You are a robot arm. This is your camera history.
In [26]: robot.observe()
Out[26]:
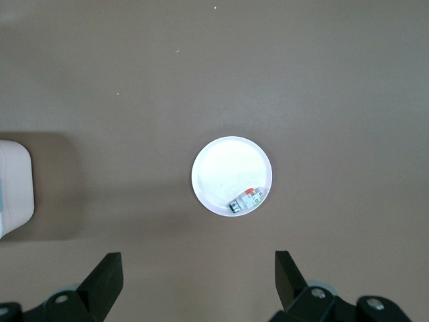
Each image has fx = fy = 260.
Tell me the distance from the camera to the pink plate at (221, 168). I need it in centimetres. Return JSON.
{"result_cm": 60.9}
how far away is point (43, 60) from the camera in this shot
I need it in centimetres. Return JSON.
{"result_cm": 58.7}
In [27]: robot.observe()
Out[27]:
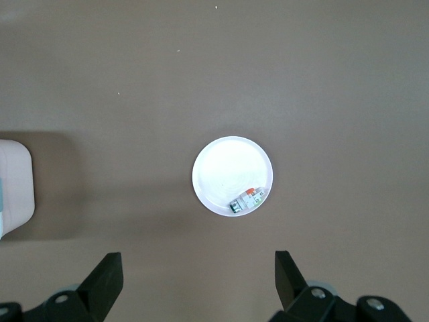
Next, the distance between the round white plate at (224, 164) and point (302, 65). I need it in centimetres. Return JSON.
{"result_cm": 29.1}
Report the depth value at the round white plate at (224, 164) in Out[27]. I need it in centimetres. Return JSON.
{"result_cm": 60.8}
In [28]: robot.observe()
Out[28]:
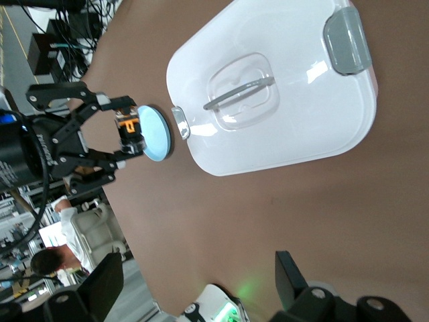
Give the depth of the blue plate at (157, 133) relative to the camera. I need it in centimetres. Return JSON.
{"result_cm": 83.6}
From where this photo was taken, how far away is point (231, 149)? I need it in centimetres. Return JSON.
{"result_cm": 44.3}
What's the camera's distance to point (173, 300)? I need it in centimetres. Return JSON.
{"result_cm": 122.0}
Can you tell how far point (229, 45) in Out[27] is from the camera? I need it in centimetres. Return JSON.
{"result_cm": 59.0}
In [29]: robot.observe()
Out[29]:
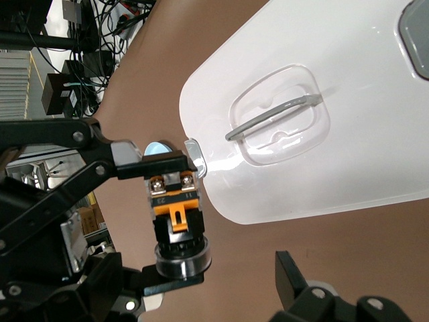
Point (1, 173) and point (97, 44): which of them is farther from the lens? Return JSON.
{"result": "point (97, 44)"}
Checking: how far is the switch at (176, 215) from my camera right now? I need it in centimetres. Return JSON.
{"result_cm": 15.0}
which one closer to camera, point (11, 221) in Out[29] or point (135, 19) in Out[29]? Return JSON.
{"result": "point (11, 221) in Out[29]"}
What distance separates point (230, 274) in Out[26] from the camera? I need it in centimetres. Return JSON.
{"result_cm": 63.0}
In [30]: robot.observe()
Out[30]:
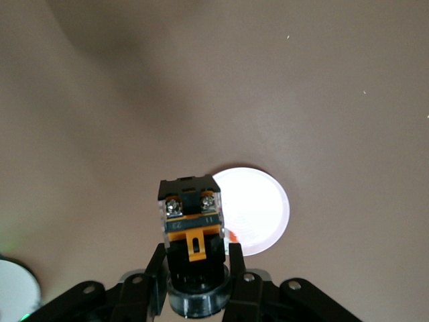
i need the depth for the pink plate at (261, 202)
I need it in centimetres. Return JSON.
{"result_cm": 50.6}
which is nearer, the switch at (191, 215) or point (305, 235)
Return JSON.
{"result": "switch at (191, 215)"}
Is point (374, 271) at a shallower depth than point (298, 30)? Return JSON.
{"result": false}
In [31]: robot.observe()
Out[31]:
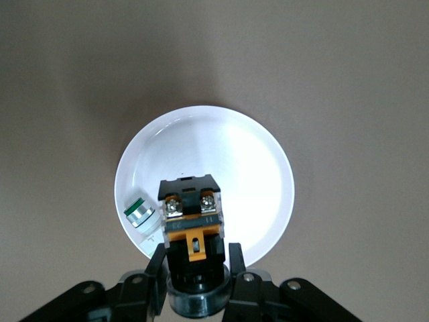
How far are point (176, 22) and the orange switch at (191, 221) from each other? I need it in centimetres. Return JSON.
{"result_cm": 20.8}
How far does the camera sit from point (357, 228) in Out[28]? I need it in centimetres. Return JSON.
{"result_cm": 49.1}
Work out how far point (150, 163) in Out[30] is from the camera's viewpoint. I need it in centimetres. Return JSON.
{"result_cm": 49.0}
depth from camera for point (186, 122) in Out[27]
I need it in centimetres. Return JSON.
{"result_cm": 60.2}
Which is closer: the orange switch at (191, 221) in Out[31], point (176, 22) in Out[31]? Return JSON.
{"result": "orange switch at (191, 221) in Out[31]"}
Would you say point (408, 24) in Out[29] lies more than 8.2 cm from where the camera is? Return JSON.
{"result": true}
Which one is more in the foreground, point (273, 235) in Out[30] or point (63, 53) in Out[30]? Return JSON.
{"result": "point (63, 53) in Out[30]"}
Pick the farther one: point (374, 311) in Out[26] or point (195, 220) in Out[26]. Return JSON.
{"result": "point (195, 220) in Out[26]"}
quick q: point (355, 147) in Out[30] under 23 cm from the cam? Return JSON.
{"result": false}
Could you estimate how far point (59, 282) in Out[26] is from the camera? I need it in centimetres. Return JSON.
{"result_cm": 62.4}
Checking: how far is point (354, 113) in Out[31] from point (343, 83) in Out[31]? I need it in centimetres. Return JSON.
{"result_cm": 3.3}
